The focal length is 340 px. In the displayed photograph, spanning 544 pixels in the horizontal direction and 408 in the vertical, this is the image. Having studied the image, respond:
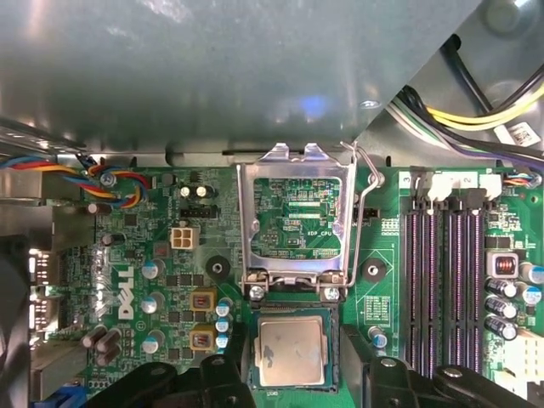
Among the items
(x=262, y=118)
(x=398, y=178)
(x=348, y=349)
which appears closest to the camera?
(x=262, y=118)

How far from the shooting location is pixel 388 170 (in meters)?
0.16

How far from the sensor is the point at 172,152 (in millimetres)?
175

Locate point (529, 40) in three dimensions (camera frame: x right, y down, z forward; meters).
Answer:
(0.130, -0.085, 0.168)

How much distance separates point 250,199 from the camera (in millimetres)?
144

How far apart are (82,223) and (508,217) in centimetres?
20.4

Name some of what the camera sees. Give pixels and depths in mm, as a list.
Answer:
- grey metal case wall [213, 76]: 76 mm
- cpu [291, 350]: 157 mm
- green motherboard [171, 281]: 165 mm

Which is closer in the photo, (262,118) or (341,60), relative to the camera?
(341,60)

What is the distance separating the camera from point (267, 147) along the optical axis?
16.3cm

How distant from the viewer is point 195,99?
0.303ft

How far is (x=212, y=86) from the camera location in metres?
0.08

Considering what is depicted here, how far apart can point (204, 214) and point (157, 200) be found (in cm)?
2.7

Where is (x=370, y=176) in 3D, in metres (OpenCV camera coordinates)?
(0.047, -0.015, 0.160)

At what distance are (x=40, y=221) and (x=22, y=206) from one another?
1.0 centimetres

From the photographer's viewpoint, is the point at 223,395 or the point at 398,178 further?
the point at 398,178

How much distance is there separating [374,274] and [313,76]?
11.3 centimetres

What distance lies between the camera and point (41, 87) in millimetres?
84

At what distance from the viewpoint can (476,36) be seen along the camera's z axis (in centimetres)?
16.9
